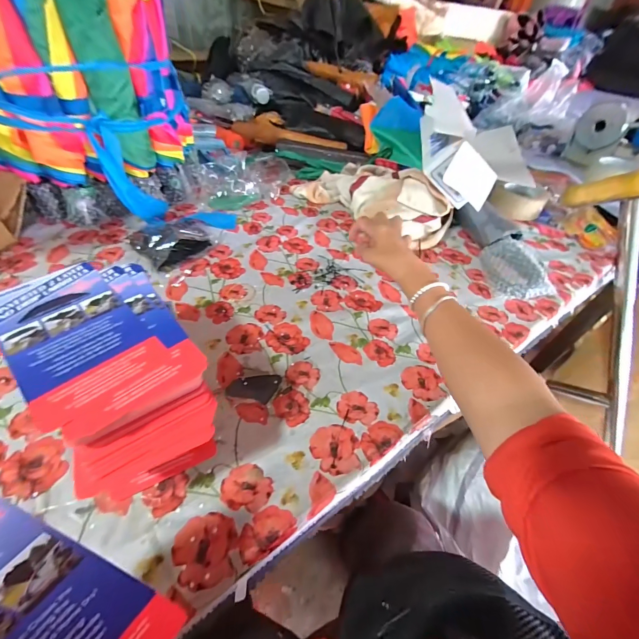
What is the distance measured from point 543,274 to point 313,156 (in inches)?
21.52

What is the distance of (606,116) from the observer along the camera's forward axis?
0.698 meters

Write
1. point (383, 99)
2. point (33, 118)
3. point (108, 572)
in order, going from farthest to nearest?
1. point (383, 99)
2. point (33, 118)
3. point (108, 572)

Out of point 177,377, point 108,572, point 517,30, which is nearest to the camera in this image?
point 108,572

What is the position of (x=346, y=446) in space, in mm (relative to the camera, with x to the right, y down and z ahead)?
(27, 126, 304)

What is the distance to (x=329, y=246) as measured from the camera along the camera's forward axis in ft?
1.807

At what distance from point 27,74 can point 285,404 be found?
1.722 feet

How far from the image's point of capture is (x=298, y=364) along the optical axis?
368 millimetres

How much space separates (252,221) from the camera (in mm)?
589

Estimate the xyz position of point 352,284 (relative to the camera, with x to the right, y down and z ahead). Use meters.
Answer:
(0.051, -0.055, 0.480)

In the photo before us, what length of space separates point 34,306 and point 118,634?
250 millimetres

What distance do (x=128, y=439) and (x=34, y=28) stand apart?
511mm

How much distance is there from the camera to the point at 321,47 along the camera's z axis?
3.094ft

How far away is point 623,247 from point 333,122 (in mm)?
692

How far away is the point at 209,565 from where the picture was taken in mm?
233

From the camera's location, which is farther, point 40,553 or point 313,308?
point 313,308

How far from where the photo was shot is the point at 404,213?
1.857 feet

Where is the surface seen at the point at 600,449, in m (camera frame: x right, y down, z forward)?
(0.193, 0.089, 0.211)

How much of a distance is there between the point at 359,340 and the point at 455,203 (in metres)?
0.364

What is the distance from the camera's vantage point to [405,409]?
336mm

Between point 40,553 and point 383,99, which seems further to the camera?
point 383,99

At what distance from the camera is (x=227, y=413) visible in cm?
31.9

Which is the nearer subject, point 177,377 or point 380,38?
point 177,377
